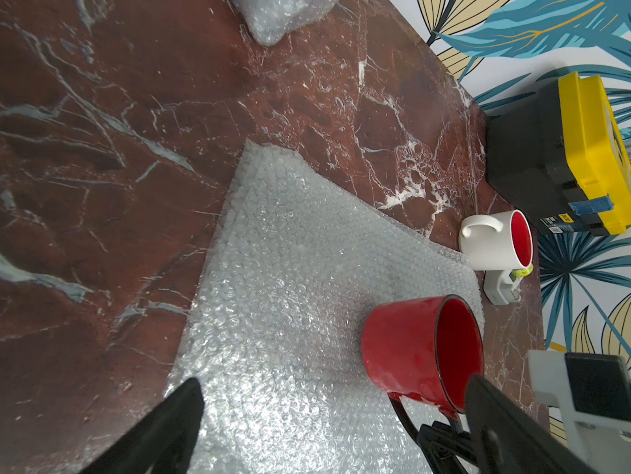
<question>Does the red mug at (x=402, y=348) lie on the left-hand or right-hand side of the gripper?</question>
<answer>Easy: right.</answer>
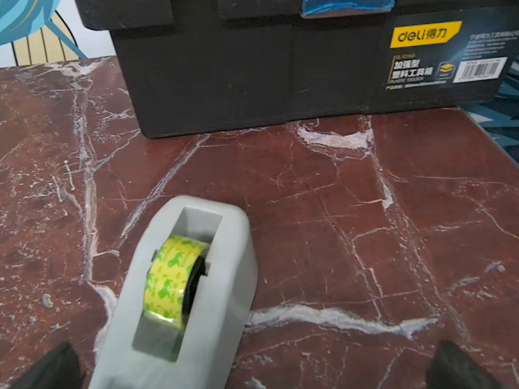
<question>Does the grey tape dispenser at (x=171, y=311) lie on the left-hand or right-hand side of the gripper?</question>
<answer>Easy: left.</answer>
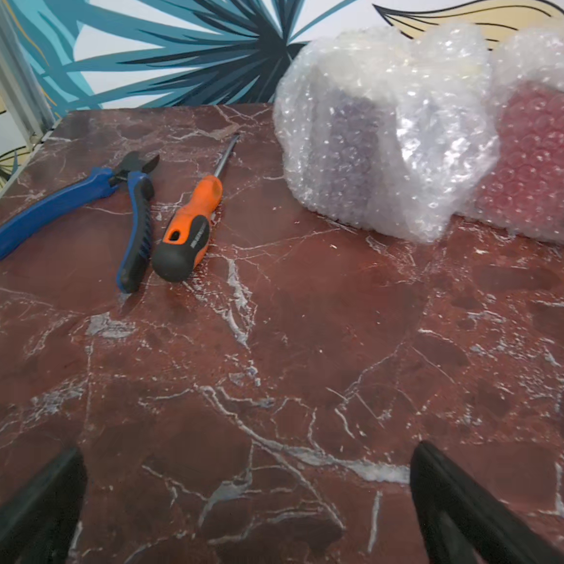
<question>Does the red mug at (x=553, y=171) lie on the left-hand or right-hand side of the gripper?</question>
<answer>Easy: right.</answer>
